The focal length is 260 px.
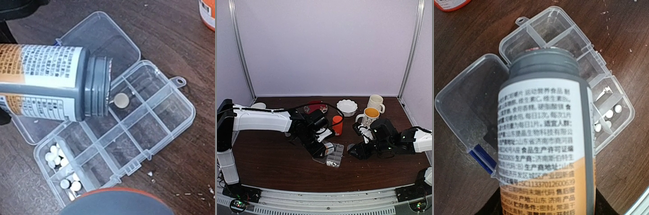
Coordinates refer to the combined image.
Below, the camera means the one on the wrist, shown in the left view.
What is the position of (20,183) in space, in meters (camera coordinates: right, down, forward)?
(-0.083, 0.072, 0.226)

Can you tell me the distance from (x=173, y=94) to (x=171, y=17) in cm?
8.6

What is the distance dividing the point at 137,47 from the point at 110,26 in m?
0.043

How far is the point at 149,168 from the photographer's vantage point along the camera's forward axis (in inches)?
7.58

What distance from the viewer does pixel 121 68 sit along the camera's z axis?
9.06 inches

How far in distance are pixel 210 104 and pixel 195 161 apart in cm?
4.7

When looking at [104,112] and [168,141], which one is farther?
[168,141]

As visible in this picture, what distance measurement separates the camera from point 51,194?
0.212 metres

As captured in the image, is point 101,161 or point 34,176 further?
point 34,176

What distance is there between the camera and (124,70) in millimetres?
228

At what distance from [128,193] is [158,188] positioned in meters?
0.110

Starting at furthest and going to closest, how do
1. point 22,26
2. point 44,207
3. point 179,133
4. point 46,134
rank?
point 22,26 > point 46,134 > point 44,207 > point 179,133

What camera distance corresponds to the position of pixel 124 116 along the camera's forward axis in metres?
0.208

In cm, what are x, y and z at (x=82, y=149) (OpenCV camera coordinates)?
(-2.1, 3.5, 21.1)

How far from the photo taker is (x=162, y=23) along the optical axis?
233 mm

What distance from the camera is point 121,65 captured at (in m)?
0.232

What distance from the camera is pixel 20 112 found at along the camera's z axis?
0.168 meters
